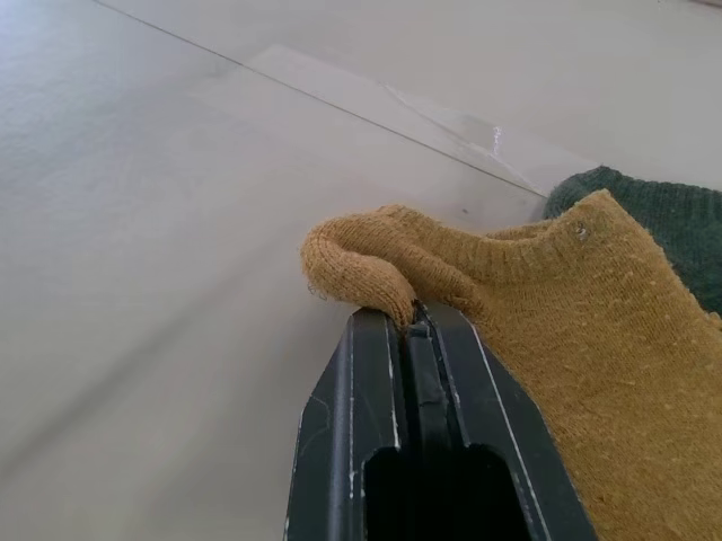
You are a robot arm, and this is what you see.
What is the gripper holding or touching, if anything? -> The edge of a mustard-yellow knitted cloth item.
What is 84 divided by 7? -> 84 divided by 7 is 12.
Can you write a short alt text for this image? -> A black gripper pinches a piece of knitted fabric above a pale, smooth surface, with another knitted item behind it.
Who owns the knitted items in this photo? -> I can't tell who owns them from the photo.
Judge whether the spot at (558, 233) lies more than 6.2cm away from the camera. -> Yes
